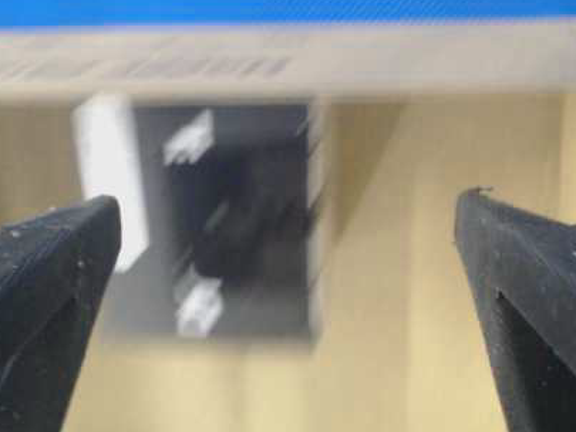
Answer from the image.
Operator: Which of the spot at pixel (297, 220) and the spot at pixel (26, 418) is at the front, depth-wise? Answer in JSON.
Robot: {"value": "spot at pixel (26, 418)"}
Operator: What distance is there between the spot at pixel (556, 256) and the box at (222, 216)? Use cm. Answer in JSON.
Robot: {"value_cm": 9}
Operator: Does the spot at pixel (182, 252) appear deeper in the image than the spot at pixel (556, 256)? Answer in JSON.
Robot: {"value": true}
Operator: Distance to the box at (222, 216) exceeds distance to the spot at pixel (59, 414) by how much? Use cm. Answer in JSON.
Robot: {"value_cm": 5}
